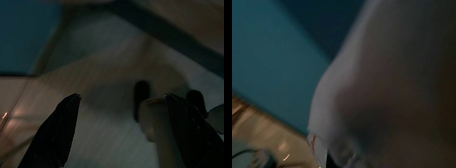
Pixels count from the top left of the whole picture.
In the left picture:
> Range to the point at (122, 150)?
0.627 meters.
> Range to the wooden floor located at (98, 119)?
0.622 meters.
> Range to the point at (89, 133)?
0.629 meters.
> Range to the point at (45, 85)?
0.628 meters.
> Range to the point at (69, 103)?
0.090 meters.
